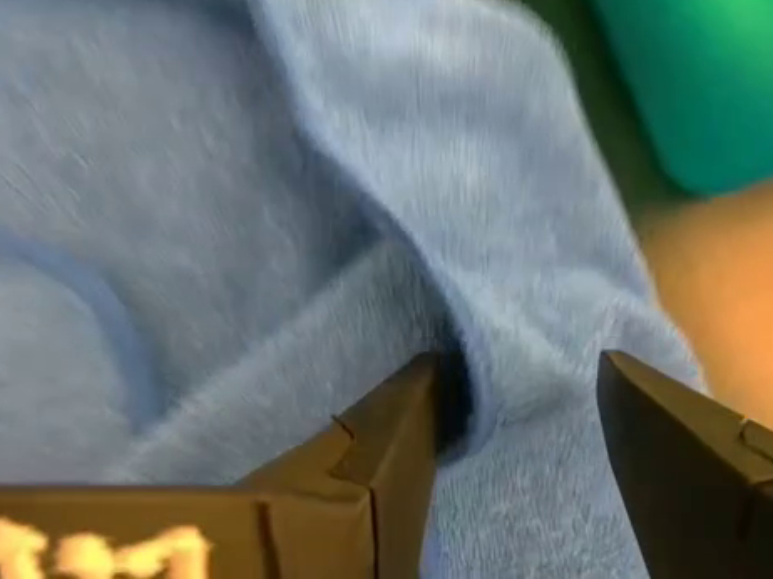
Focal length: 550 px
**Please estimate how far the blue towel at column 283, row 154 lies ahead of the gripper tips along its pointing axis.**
0.9 inches

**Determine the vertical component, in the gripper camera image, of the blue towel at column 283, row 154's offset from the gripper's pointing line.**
Up 1.6 inches

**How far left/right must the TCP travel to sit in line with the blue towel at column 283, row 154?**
Left 2.0 inches

